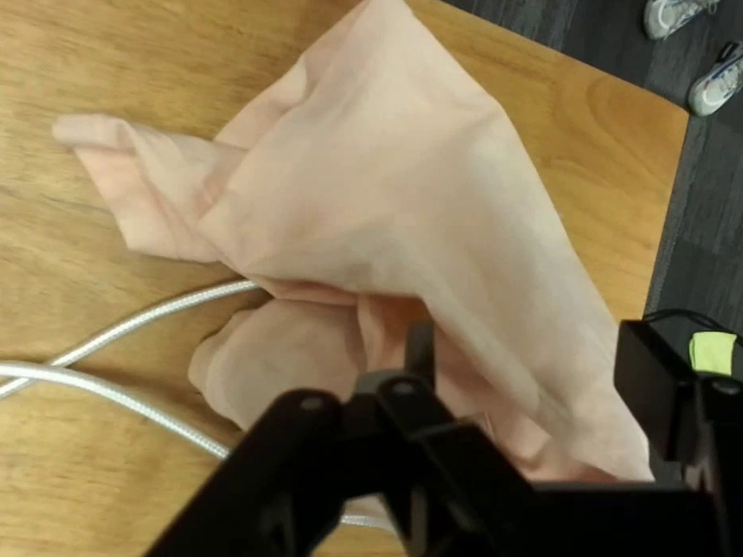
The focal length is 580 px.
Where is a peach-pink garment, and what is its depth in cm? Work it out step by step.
Pixel: (361, 195)
Opposite edges: (193, 381), (548, 198)
Span in the image = √((548 - 193)² + (381 - 198)²) = 399 px
Real span ≈ 18.7 cm
Distance from the camera = focal length × real span / span in the image = 580 × 18.7 / 399 = 27.2 cm
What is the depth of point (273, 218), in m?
0.25
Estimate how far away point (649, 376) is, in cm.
14.8
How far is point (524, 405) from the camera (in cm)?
22.7
